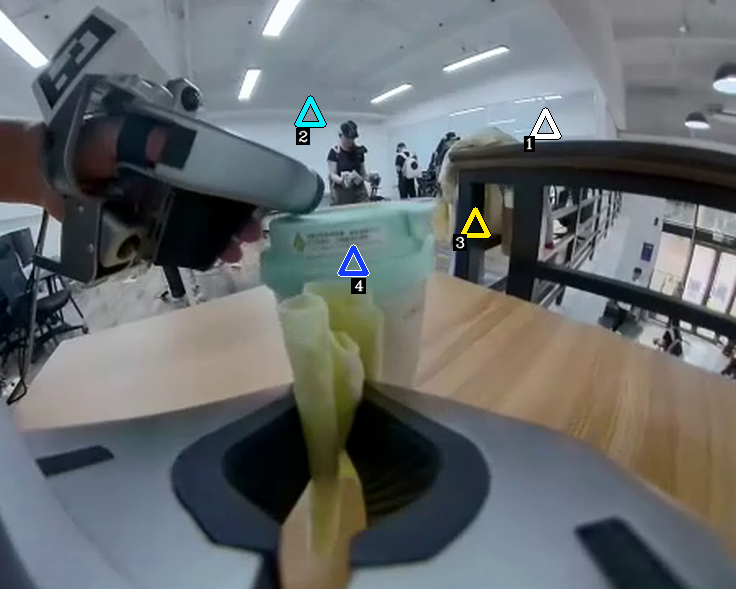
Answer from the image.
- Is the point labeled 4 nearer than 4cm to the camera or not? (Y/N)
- N.
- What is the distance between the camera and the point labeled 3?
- Approximately 53.5cm.
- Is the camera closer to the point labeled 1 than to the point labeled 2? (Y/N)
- Y.
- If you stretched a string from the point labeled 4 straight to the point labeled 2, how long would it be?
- Approximately 606.2cm.
